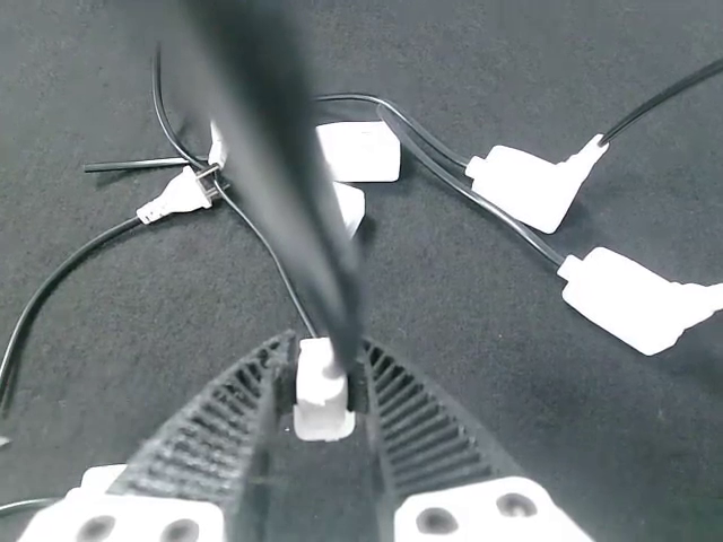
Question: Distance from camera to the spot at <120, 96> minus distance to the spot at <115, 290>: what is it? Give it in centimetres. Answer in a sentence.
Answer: The range offset of the spot at <120, 96> beyond the spot at <115, 290> is 5.6 centimetres.

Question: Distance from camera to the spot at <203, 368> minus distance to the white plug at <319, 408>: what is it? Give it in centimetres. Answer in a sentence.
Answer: The range offset of the spot at <203, 368> beyond the white plug at <319, 408> is 13.2 centimetres.

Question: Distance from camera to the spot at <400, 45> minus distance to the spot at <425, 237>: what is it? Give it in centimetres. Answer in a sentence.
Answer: The range offset of the spot at <400, 45> beyond the spot at <425, 237> is 5.5 centimetres.

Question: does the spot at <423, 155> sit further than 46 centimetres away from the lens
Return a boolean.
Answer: false

